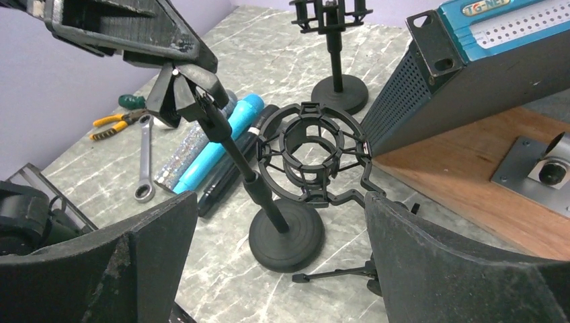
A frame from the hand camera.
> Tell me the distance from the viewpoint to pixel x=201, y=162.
506 millimeters
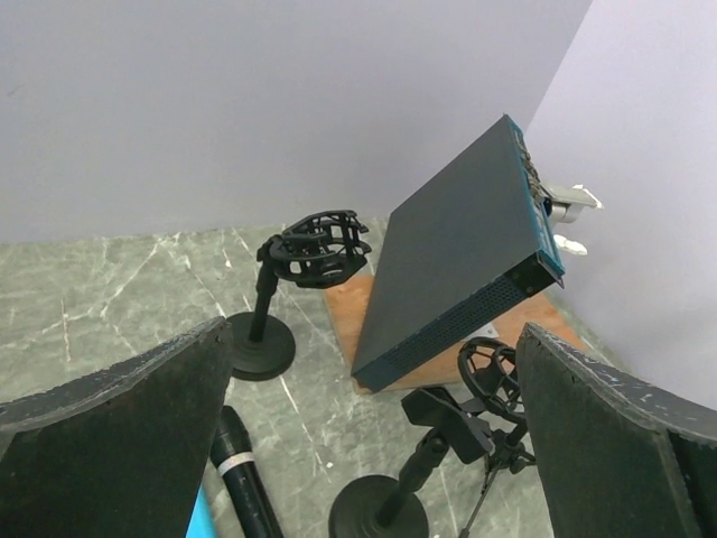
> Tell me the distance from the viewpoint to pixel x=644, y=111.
794 millimeters
